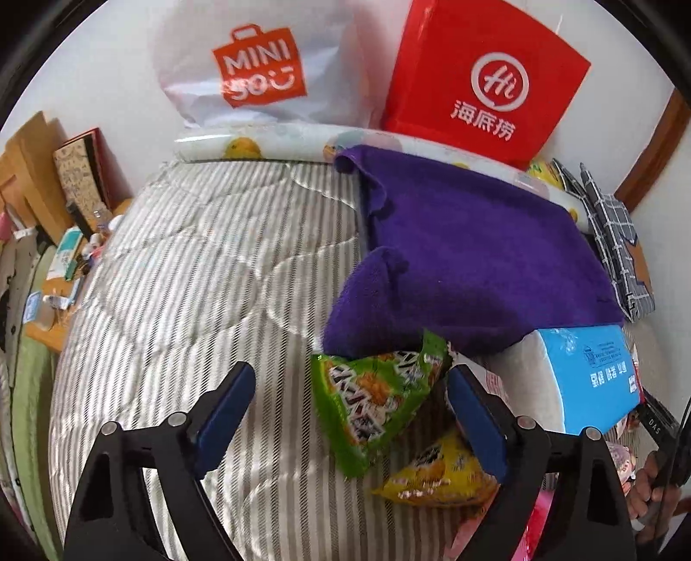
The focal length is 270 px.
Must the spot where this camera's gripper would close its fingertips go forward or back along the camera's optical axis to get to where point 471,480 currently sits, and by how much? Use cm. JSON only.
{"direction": "back", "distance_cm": 4.3}

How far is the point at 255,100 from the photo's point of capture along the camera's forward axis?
217mm

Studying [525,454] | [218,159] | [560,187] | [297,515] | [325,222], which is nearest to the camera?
[525,454]

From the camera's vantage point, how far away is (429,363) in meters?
0.110

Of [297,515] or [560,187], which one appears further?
[560,187]

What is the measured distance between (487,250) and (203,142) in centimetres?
32.5

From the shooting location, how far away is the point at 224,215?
0.212 m

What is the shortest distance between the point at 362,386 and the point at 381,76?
415 mm

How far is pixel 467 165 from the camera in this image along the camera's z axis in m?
0.270

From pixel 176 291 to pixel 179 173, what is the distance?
6.51 inches

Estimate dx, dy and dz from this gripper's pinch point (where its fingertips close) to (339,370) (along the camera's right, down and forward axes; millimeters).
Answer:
(-6, 5, 5)

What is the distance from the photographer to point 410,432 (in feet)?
0.474

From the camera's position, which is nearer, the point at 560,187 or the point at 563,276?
the point at 563,276

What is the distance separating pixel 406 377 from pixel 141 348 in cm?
17.0

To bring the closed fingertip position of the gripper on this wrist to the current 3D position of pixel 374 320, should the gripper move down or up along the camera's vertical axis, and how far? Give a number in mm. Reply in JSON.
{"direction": "up", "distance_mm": 20}

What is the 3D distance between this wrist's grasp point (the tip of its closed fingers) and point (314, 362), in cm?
2.7

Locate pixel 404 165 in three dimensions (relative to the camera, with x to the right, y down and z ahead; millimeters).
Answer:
(57, -137, 257)

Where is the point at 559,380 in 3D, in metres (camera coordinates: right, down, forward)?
(0.122, 0.051, 0.114)

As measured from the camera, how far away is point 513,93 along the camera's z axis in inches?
8.70

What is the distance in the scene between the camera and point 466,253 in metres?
0.233

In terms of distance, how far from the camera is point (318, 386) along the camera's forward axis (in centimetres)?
13.8

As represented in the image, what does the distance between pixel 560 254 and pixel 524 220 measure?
7.0cm

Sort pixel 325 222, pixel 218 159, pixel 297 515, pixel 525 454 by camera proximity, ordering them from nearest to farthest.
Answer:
pixel 525 454 → pixel 297 515 → pixel 325 222 → pixel 218 159

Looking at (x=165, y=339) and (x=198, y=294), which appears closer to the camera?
(x=165, y=339)

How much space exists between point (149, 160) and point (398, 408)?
60.5 cm

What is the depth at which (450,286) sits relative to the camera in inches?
8.16

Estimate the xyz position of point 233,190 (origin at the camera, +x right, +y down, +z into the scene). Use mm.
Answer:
(-115, -102, 231)
